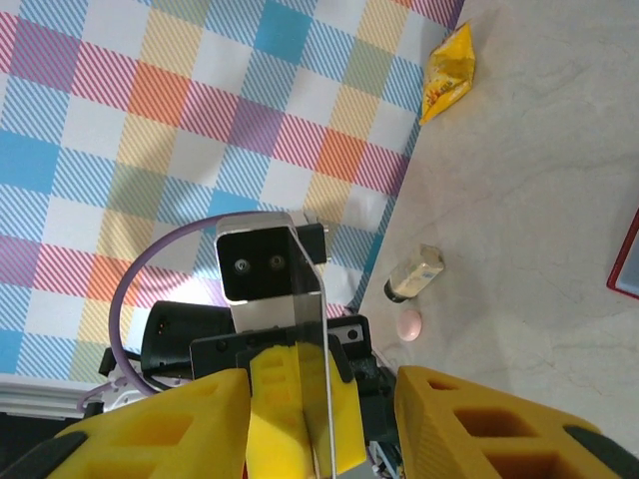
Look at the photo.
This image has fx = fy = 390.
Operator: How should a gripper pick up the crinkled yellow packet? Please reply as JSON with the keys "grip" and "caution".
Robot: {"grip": "close gently around the middle of the packet", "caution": "avoid squeezing hard, as the wrapper could tear or its contents could be crushed"}
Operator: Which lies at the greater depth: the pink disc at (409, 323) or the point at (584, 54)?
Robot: the pink disc at (409, 323)
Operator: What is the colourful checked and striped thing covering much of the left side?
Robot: A checked cloth or table covering
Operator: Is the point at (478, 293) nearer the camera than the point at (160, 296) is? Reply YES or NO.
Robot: YES
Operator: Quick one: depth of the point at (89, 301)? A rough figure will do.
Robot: ~729 millimeters
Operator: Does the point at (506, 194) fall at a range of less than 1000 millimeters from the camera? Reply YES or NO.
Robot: YES
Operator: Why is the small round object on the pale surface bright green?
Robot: It isn't green; the small round object is pale pink.
